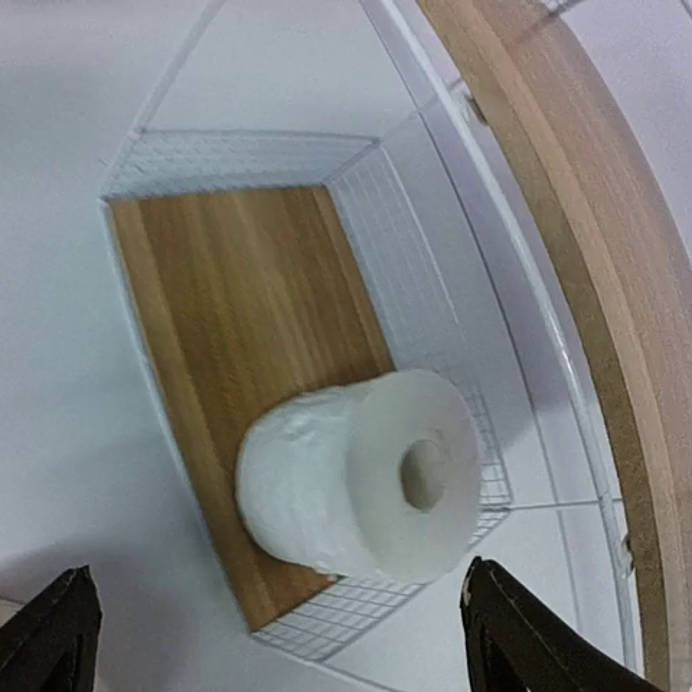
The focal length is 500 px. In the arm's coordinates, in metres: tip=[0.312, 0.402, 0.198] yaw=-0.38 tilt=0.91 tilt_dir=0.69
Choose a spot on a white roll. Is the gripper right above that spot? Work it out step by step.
White roll: at (359, 475)
Spot straight below the gripper: (94, 531)
Error right in the image ≈ 0.097 m
Error up in the image ≈ 0.031 m
Image right, in the arm's axes = (cos(yaw), sin(yaw)) = (cos(-0.38), sin(-0.38)) = (0.929, -0.371)
Image up, in the arm's axes = (-sin(yaw), cos(yaw)) = (0.371, 0.929)
Move = error right * image right + error up * image up = 0.097 * (0.929, -0.371) + 0.031 * (0.371, 0.929) = (0.102, -0.007) m
Target = tip + move = (0.312, 0.402) + (0.102, -0.007) = (0.414, 0.395) m
Length of the move = sqrt(0.102^2 + (-0.007)^2) = 0.102 m
Lined up (within 0.02 m)? 0.102 >= 0.02, so no
